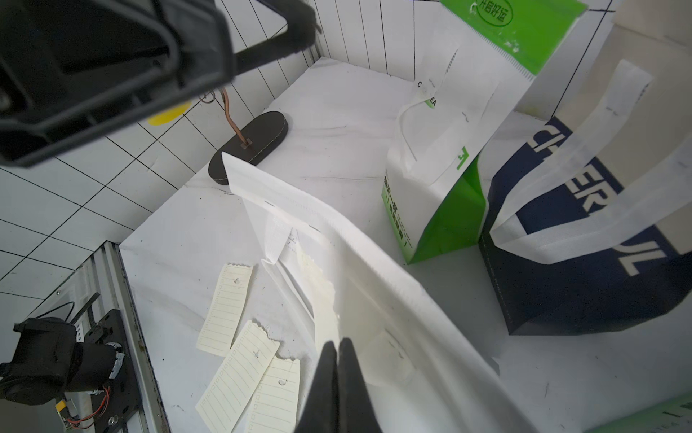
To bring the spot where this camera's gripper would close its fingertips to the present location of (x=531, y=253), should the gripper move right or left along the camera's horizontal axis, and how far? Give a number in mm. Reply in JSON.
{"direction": "right", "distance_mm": 154}

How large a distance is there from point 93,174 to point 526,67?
0.723 meters

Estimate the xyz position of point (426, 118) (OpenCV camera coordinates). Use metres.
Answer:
(0.090, -0.092, 0.241)

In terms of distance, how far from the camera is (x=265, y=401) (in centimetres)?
31.7

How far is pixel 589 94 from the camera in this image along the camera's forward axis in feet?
0.568

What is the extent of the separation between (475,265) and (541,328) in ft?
0.315

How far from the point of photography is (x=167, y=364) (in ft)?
1.266

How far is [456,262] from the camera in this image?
0.329 metres

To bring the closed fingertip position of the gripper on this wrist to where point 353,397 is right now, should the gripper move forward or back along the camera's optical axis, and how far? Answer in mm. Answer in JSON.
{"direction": "back", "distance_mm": 30}

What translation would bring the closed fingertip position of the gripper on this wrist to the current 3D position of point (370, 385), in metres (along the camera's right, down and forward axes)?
(0.022, 0.053, 0.064)

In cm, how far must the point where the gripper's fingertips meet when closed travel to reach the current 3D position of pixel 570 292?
19.2

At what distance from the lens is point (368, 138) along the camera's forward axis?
484 mm

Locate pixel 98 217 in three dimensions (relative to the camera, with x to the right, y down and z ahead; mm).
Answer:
(-540, 2, 546)

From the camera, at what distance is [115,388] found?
1.241 feet

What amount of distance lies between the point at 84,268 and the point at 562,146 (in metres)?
0.859

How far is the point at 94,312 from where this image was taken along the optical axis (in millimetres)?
478

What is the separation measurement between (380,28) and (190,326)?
25.49 inches

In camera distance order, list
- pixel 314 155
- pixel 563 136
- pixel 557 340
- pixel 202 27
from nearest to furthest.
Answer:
1. pixel 202 27
2. pixel 563 136
3. pixel 557 340
4. pixel 314 155

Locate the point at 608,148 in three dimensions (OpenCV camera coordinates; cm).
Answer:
(18.4, -4.3, 16.3)

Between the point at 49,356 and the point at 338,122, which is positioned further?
the point at 338,122

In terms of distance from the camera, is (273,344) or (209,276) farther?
(209,276)

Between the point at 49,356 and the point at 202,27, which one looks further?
the point at 49,356

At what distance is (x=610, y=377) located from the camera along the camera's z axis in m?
0.236

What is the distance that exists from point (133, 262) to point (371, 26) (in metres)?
0.702

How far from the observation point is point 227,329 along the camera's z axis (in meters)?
0.379

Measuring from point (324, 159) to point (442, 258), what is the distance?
285 mm

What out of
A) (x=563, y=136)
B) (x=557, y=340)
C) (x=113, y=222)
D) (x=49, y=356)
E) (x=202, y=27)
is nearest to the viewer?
(x=202, y=27)
